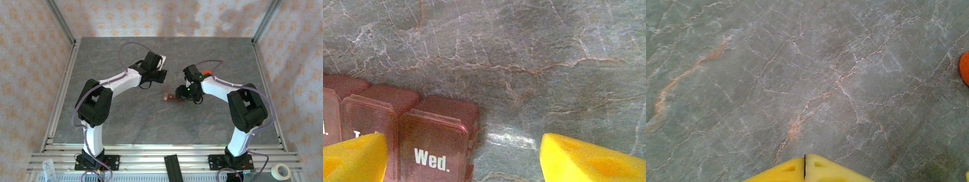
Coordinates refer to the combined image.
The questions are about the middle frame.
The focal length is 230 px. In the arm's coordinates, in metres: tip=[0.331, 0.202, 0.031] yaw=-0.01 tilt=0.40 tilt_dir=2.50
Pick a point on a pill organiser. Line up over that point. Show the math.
Pill organiser: at (437, 136)
Going straight down, the gripper lands at: (463, 144)
Error right in the picture: about -0.008 m
Error up in the picture: about 0.007 m
Picture right, in the arm's axes = (cos(yaw), sin(yaw)) = (cos(-0.01), sin(-0.01)) = (1.000, -0.010)
Picture up, in the arm's axes = (-sin(yaw), cos(yaw)) = (0.010, 1.000)
Move = error right * picture right + error up * picture up = -0.008 * (1.000, -0.010) + 0.007 * (0.010, 1.000) = (-0.008, 0.007) m
New position = tip + move = (0.331, 0.202) + (-0.008, 0.007) = (0.323, 0.209) m
Length of the move = sqrt((-0.008)^2 + 0.007^2) = 0.011 m
Lined up to begin with (within 0.02 m)? 0.011 < 0.02, so yes
